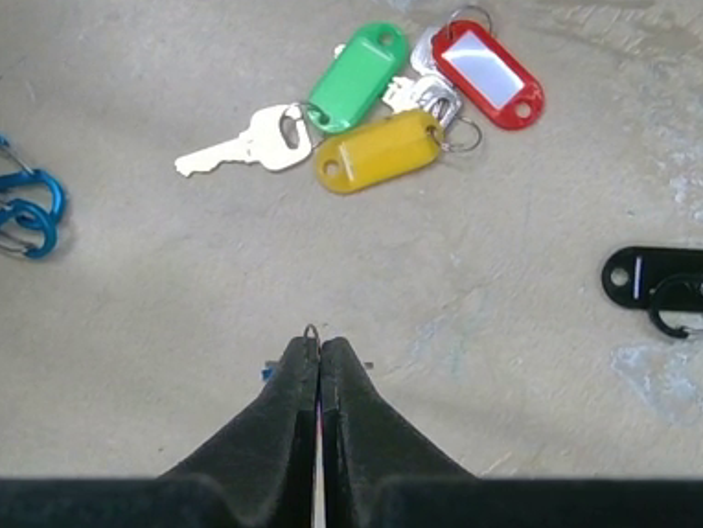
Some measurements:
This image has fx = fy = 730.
[request] Along the viewing direction, how far away is the spot at (x=346, y=418) in cm? Reply in plain English.
[reply] The spot at (x=346, y=418) sits about 9.9 cm away.
[request] Give an estimate of the distance between the spot at (x=65, y=405) and the spot at (x=116, y=302). I need it in cm. Reply in plain English.
[reply] Estimated: 4.4 cm.
[request] Quick sanity check: the spot at (x=678, y=438) more than 40 cm out from the camera? (Y/N)
[reply] N
